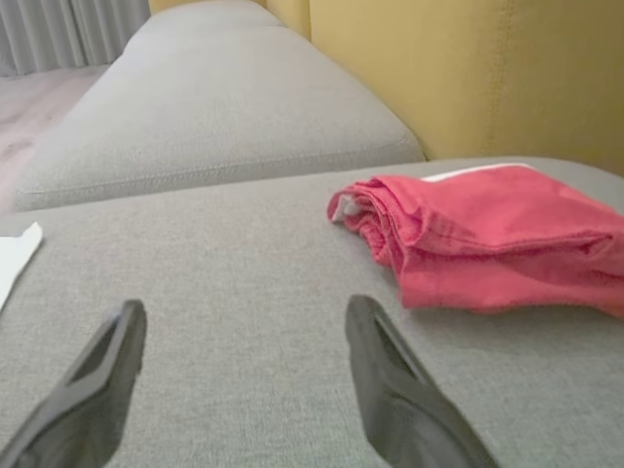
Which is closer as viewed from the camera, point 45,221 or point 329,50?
point 45,221

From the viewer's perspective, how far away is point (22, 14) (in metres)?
3.254

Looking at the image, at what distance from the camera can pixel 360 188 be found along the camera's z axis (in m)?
0.315

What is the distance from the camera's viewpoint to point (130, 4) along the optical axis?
3372mm

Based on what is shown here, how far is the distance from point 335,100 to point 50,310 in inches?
22.19

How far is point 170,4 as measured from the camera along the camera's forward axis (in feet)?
8.613

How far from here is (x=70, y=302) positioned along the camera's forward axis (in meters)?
0.281

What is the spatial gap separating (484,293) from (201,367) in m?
0.142

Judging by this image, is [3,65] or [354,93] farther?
[3,65]

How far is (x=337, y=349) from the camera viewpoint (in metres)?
0.249

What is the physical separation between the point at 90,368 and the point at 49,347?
195 millimetres

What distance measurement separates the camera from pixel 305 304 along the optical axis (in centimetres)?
28.1

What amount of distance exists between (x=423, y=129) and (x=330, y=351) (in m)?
0.521

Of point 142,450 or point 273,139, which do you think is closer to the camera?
point 142,450

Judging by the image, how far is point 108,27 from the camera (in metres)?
3.407

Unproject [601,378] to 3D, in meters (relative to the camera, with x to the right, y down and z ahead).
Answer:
(0.130, 0.066, 0.238)

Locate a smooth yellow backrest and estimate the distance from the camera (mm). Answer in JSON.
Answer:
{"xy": [550, 2], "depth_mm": 541}

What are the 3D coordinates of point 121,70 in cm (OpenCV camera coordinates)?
(-43.9, -38.0, 112.3)
